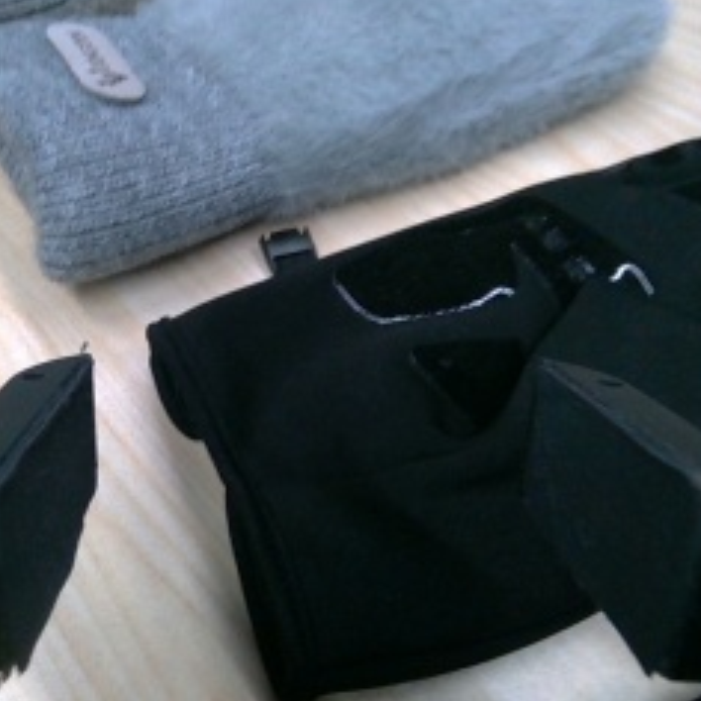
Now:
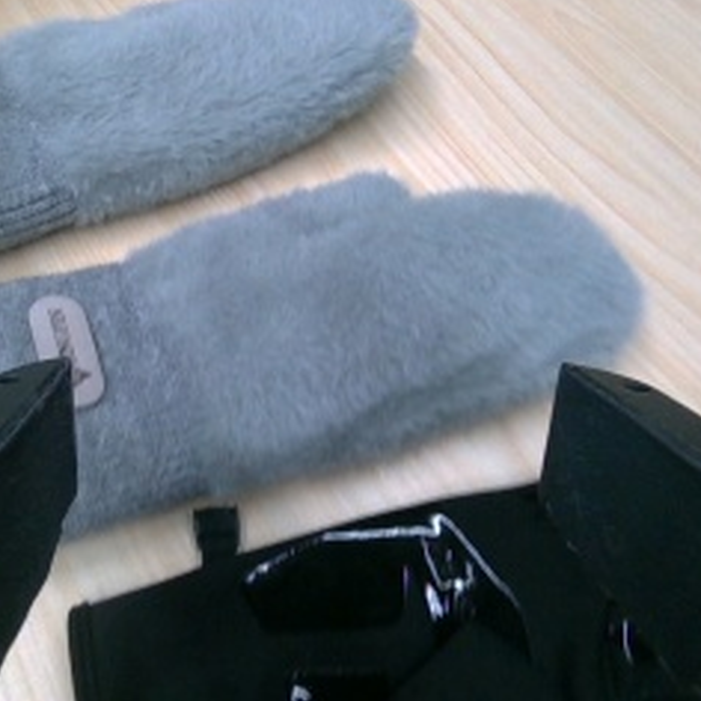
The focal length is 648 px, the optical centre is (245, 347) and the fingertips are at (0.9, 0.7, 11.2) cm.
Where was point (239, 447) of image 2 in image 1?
[304, 133]
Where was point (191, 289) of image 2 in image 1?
[216, 12]
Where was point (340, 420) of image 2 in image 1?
[405, 98]
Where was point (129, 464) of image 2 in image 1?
[189, 154]
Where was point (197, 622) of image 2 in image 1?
[289, 316]
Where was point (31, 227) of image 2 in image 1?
out of view
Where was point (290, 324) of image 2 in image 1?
[329, 23]
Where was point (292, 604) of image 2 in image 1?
[393, 291]
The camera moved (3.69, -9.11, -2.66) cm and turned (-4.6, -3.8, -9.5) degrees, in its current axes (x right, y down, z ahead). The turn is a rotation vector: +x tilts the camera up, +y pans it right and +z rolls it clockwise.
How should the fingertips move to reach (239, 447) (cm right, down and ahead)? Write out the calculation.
Same point in image 1: (304, 133)
Lens distortion: small
With the camera's turn undone = (304, 133) rotated by (4.6, 3.8, 9.5) degrees = (390, 88)
Shift in y = 88 - 447 = -359 px
Pixels from centre = 88 - 347 = -259 px
Depth = (focal length × move down - pixels from centre × move ahead) / shift = (648 × (-9.11) - (-259) × (-2.66)) / (-359) = (-5903.28 - 688.94) / (-359) = -6592.22 / (-359) = 18.4 cm
Right of the camera = (x - centre x) × depth / focal length = (239 - 245) × 18.4 / 648 = -0.2 cm
Down from the camera = (y - centre y) × depth / focal length = (447 - 347) × 18.4 / 648 = 2.8 cm
Offset = (right, down, depth) - fingertips = (-0.2, 2.8, 18.4) - (0.9, 0.7, 11.2) = (-1.1, 2.1, 7.2) cm
Between the fingers? no
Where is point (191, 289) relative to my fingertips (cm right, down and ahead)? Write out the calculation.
Same point in image 1: (216, 12)
Lens distortion: small
With the camera's turn undone = (216, 12) rotated by (4.6, 3.8, 9.5) degrees = (321, -54)
Shift in y = -54 - 289 = -343 px
Pixels from centre = -54 - 347 = -401 px
Depth = (focal length × move down - pixels from centre × move ahead) / shift = (648 × (-9.11) - (-401) × (-2.66)) / (-343) = (-5903.28 - 1066.66) / (-343) = -6969.94 / (-343) = 20.3 cm
Right of the camera = (x - centre x) × depth / focal length = (191 - 245) × 20.3 / 648 = -1.7 cm
Down from the camera = (y - centre y) × depth / focal length = (289 - 347) × 20.3 / 648 = -1.8 cm
Offset = (right, down, depth) - fingertips = (-1.7, -1.8, 20.3) - (0.9, 0.7, 11.2) = (-2.6, -2.5, 9.1) cm
Between the fingers? no
